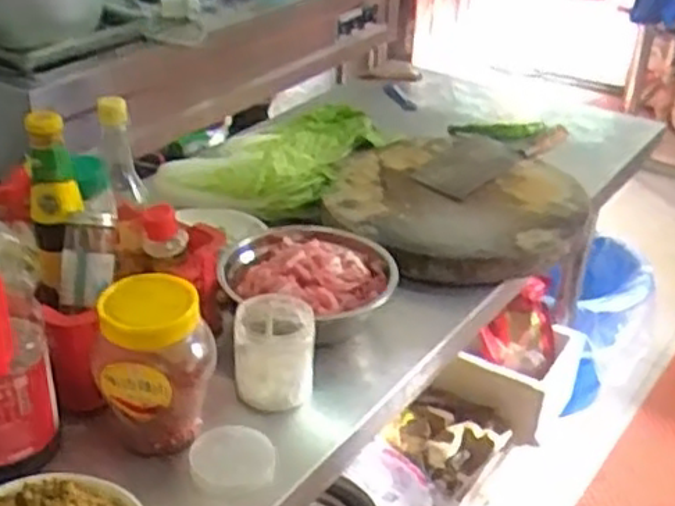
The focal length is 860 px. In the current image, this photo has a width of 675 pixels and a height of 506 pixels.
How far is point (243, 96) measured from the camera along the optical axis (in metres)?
2.45

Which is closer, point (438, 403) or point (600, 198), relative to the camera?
point (600, 198)

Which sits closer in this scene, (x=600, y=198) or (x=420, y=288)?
(x=420, y=288)

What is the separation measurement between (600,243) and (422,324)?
123.9cm

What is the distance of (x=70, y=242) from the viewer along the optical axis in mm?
964

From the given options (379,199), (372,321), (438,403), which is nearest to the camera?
(372,321)

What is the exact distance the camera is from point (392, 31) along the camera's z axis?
277.5 cm

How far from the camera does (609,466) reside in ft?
6.82

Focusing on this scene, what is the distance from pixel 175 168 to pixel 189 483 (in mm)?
583

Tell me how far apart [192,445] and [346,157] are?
67.6 cm

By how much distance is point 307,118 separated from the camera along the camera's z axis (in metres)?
1.45

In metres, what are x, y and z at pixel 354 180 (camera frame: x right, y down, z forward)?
(0.027, -0.115, 1.369)

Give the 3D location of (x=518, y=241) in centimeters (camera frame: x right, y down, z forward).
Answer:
(24.7, -1.6, 119.8)

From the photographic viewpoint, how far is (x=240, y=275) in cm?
107.6

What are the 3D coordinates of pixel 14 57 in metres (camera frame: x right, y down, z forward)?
(-0.668, -0.404, 1.754)

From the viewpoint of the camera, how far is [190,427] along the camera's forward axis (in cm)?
85.7

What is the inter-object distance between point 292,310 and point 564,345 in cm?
102.2

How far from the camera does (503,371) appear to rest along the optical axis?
1.77 m

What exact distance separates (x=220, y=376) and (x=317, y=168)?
44.5cm

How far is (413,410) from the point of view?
1789 mm

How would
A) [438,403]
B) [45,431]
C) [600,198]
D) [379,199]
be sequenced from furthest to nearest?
[438,403] → [600,198] → [379,199] → [45,431]

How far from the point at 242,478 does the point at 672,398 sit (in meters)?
1.74

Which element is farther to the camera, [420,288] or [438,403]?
[438,403]
